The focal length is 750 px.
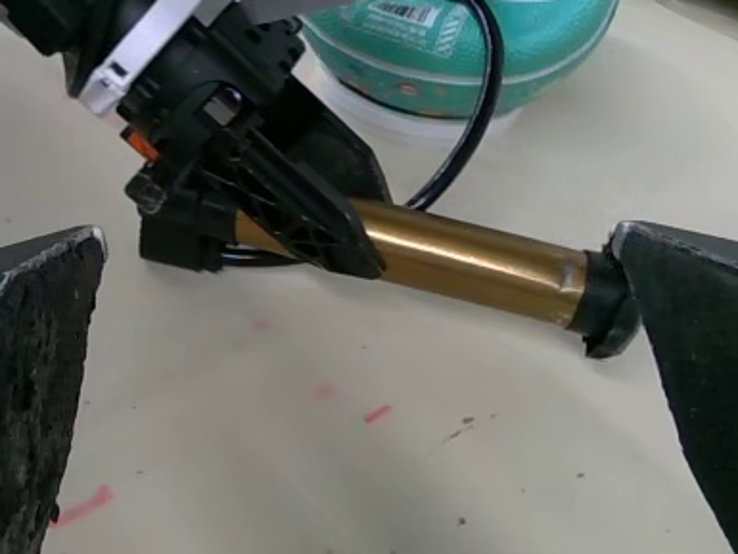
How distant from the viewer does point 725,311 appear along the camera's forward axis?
83 millimetres

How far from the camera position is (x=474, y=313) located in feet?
0.992

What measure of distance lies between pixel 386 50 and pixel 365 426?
0.544ft

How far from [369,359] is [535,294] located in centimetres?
6.4

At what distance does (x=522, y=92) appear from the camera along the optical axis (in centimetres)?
34.4

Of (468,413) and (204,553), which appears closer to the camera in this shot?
(204,553)

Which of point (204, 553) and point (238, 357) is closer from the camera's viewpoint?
point (204, 553)

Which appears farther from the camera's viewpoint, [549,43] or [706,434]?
[549,43]

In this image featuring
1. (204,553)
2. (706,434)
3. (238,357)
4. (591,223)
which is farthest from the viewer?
(591,223)

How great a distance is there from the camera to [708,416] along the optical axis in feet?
0.286

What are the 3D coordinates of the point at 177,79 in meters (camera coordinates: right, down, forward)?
(-0.059, -0.061, 0.222)

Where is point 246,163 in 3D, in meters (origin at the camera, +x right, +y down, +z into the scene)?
(-0.039, -0.036, 0.236)

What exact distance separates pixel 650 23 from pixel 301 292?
36.3 centimetres

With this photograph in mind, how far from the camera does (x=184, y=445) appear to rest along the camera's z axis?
0.242 metres

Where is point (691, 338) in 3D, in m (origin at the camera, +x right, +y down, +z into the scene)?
(0.036, 0.007, 0.090)

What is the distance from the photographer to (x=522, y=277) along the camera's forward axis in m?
0.274

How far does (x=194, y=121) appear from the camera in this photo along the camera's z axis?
22.4 centimetres

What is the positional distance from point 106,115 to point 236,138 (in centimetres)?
4.3

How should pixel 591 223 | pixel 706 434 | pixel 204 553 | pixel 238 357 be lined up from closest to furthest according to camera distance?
pixel 706 434, pixel 204 553, pixel 238 357, pixel 591 223

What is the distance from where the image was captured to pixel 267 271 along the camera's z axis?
0.987ft

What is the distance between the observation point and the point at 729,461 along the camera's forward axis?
0.084 meters

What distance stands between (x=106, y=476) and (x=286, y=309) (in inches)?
3.59

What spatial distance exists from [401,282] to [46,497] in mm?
204
